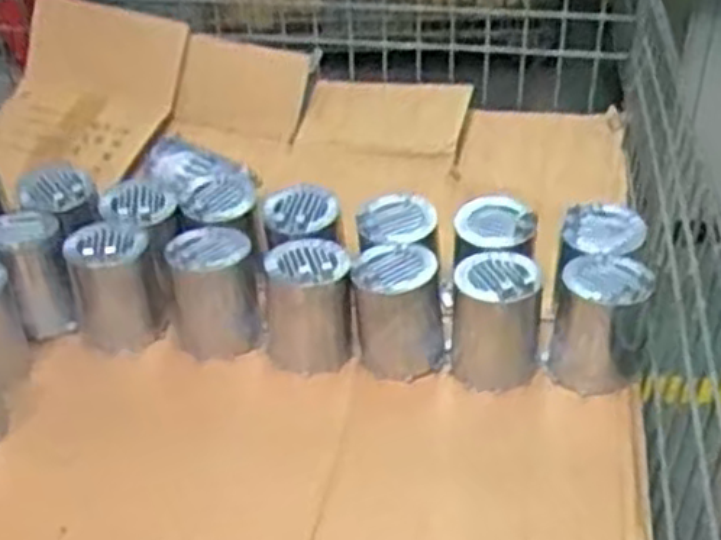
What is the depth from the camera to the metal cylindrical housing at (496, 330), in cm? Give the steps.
Opposite edges: (498, 251), (494, 391)
Physical span parallel to the image plane ≈ 14.4 cm
Span in the image = sqrt((498 - 494)^2 + (391 - 251)^2) = 140 px
Focal length ≈ 930 px
Distance = focal length * physical span / span in the image = 930 * 14.4 / 140 = 95.7 cm
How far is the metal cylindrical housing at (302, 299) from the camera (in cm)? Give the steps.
Opposite edges: (306, 238), (309, 374)
Physical span parallel to the image plane ≈ 14.6 cm
Span in the image = sqrt((309 - 306)^2 + (374 - 238)^2) = 136 px
Distance = focal length * physical span / span in the image = 930 * 14.6 / 136 = 99.8 cm
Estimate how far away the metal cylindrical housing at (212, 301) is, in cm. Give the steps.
Opposite edges: (206, 227), (223, 359)
Physical span parallel to the image plane ≈ 14.5 cm
Span in the image = sqrt((223 - 206)^2 + (359 - 227)^2) = 133 px
Distance = focal length * physical span / span in the image = 930 * 14.5 / 133 = 101.4 cm
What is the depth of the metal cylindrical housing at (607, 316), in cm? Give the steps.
Opposite edges: (611, 255), (586, 395)
Physical span parallel to the image plane ≈ 14.5 cm
Span in the image = sqrt((611 - 586)^2 + (395 - 255)^2) = 142 px
Distance = focal length * physical span / span in the image = 930 * 14.5 / 142 = 95.0 cm
